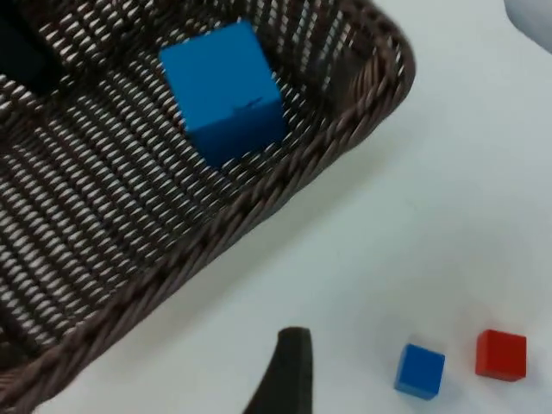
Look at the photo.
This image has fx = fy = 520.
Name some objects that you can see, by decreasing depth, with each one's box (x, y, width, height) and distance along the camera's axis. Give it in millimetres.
- brown wicker basket: [0, 0, 415, 413]; 469 mm
- red cube: [475, 329, 52, 53]; 384 mm
- blue cube: [395, 344, 50, 56]; 380 mm

